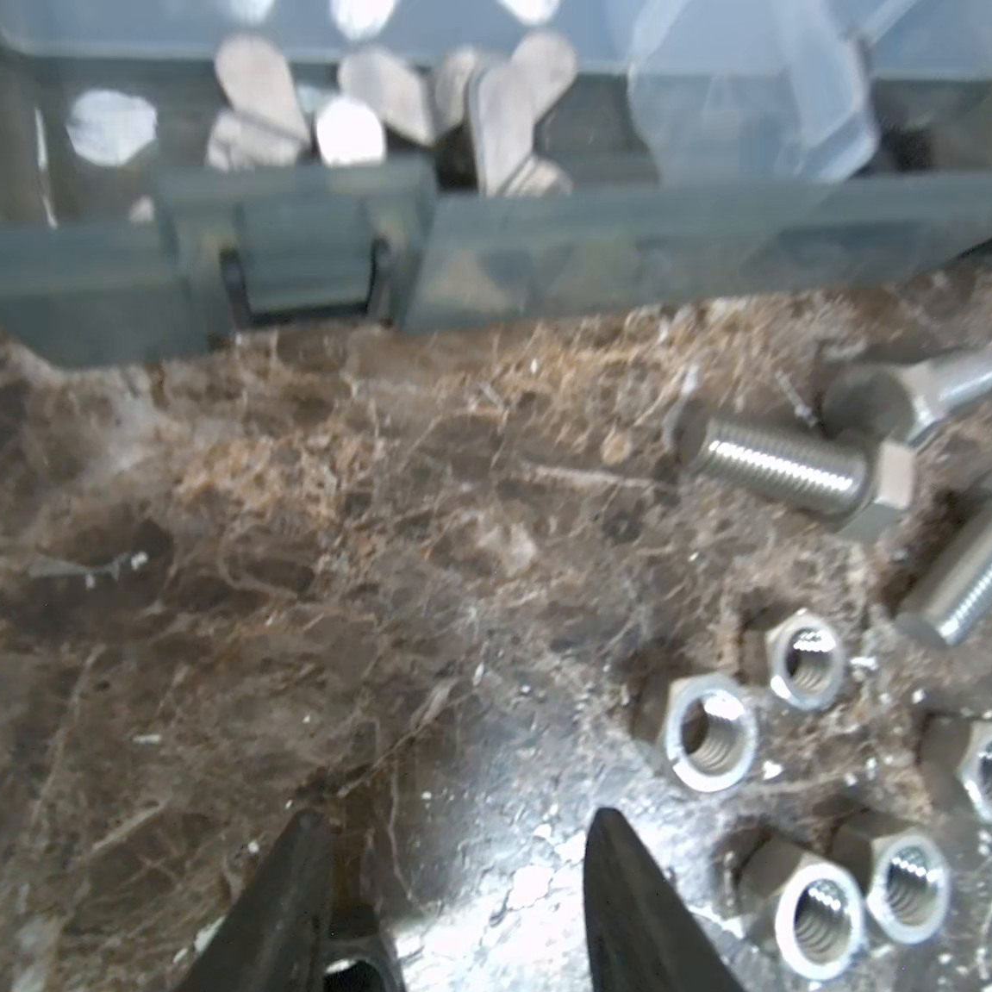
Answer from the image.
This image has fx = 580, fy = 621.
Is the grey translucent plastic organiser box near (126, 264) to the right of the silver nut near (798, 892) or to the left of it, in the image?
Left
Which is it in the photo: is the silver nut up or down from the grey translucent plastic organiser box near (126, 264)?
Down
In camera depth, does carrying the grey translucent plastic organiser box near (126, 264) to the silver nut take it farther from the lens or closer to the lens?
Farther
